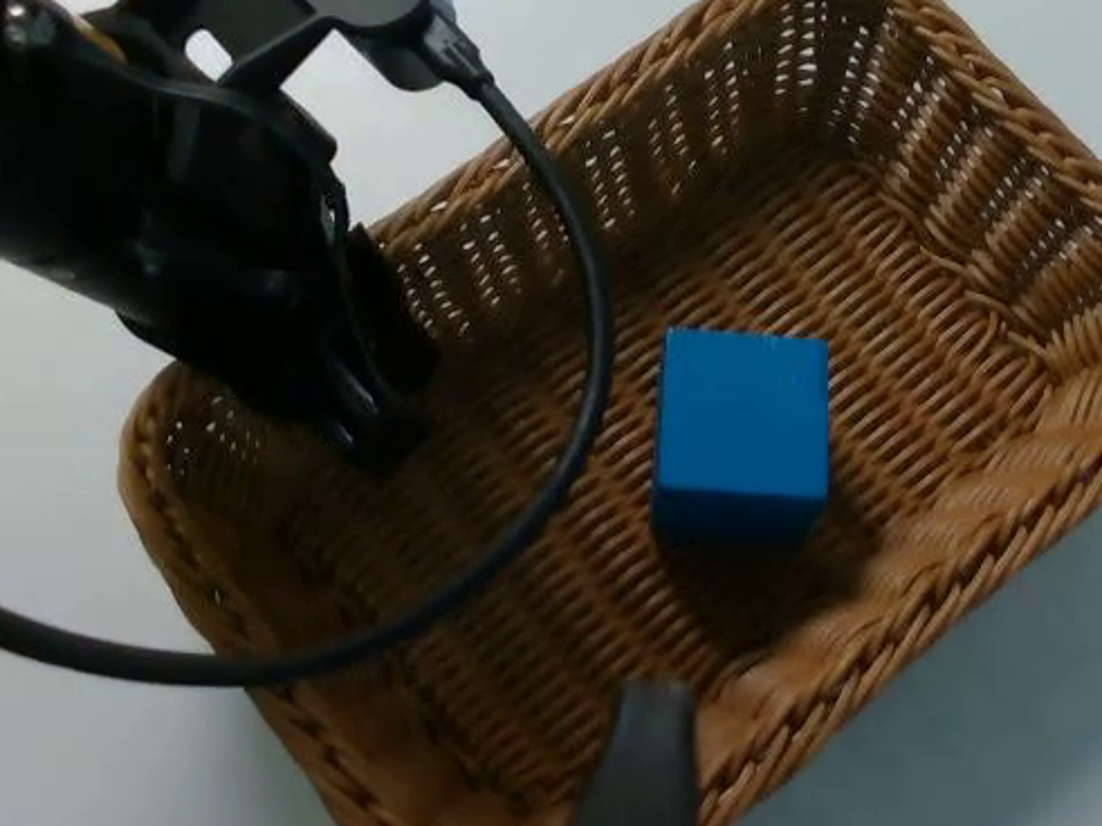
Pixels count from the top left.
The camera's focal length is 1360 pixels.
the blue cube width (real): 4.9 cm.
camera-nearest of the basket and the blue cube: The blue cube.
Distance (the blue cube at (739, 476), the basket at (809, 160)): 15.3 cm.
